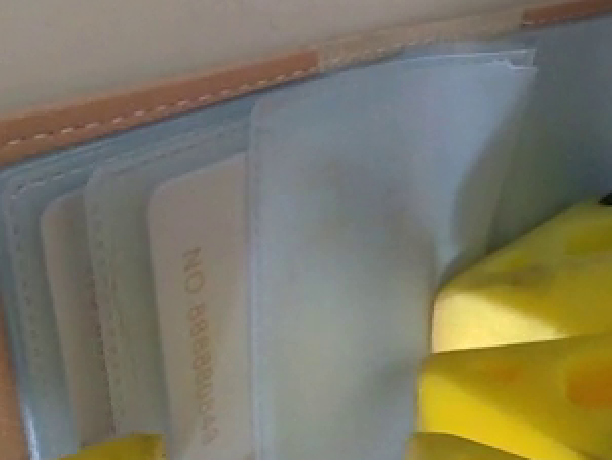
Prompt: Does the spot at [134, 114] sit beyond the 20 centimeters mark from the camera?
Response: No

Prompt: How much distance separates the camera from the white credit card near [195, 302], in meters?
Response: 0.103 meters or so.

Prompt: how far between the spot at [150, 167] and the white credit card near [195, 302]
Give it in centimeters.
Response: Around 2.0 centimeters, point to point.

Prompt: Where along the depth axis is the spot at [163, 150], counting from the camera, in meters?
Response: Estimated at 0.093 meters.

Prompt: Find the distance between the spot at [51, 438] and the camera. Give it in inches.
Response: Around 3.8 inches.

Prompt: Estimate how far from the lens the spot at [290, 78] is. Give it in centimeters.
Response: Estimated at 10.4 centimeters.

